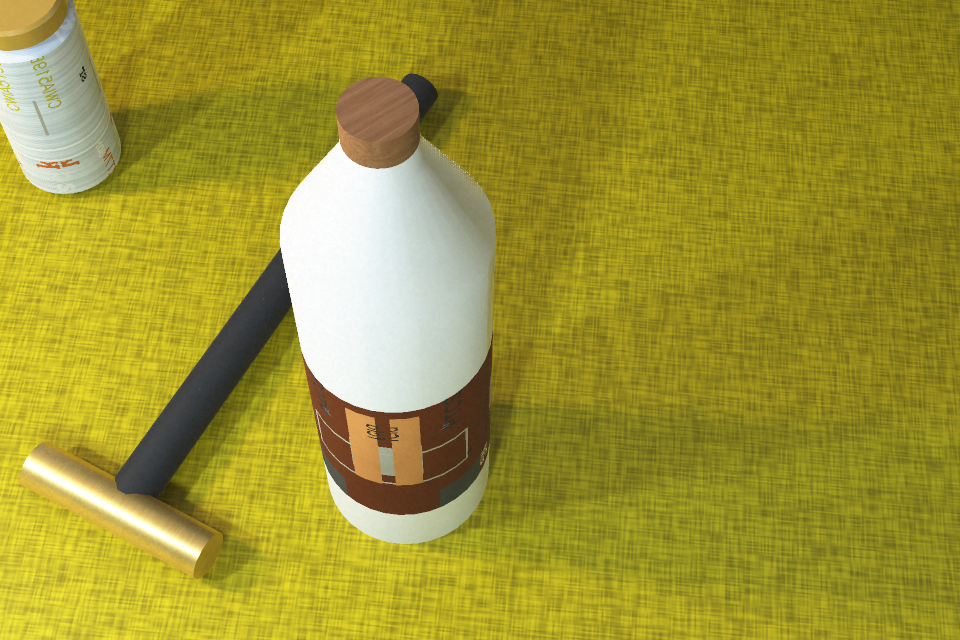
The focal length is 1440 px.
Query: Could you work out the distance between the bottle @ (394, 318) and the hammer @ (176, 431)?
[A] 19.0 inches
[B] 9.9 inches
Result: [B] 9.9 inches
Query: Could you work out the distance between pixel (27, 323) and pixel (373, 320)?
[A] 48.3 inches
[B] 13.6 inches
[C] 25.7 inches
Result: [B] 13.6 inches
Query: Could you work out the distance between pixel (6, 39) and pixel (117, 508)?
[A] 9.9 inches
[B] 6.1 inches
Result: [A] 9.9 inches
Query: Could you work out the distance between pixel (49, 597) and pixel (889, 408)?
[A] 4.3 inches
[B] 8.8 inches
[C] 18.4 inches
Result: [C] 18.4 inches
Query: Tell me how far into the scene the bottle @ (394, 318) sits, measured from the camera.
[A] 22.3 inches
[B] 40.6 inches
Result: [A] 22.3 inches
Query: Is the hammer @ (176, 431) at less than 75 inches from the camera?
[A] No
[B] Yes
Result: [B] Yes
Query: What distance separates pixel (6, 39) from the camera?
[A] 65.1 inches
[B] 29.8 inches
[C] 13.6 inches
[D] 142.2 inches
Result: [B] 29.8 inches
